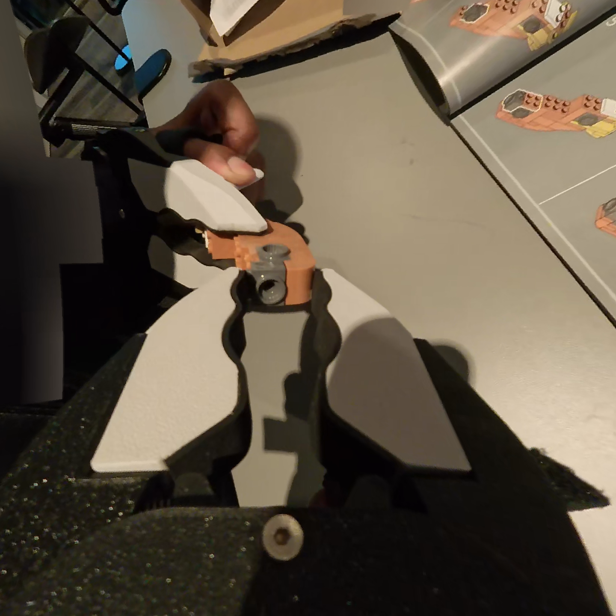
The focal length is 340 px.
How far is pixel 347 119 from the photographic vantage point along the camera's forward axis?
295 mm

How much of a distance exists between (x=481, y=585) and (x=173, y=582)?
4.1 cm

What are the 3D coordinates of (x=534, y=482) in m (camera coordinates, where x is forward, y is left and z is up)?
(0.066, -0.040, -0.031)

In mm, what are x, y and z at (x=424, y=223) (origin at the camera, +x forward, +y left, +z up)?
(243, -79, 60)

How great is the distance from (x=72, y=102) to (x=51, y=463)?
11.944ft

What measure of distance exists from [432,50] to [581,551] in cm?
27.2

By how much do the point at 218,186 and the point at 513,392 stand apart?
0.188 meters

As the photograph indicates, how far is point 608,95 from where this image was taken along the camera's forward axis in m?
0.210

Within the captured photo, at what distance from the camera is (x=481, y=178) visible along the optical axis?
234 mm

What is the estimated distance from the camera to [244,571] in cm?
4.7

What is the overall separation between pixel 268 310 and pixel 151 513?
230mm

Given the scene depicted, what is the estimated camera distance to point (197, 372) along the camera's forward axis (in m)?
0.080

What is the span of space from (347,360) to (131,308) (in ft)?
0.753

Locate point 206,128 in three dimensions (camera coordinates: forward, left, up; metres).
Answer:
(0.205, 0.063, 0.112)

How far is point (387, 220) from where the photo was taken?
255mm

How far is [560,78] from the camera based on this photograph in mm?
223

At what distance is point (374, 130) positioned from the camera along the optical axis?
0.918 ft

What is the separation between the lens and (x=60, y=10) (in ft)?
10.725
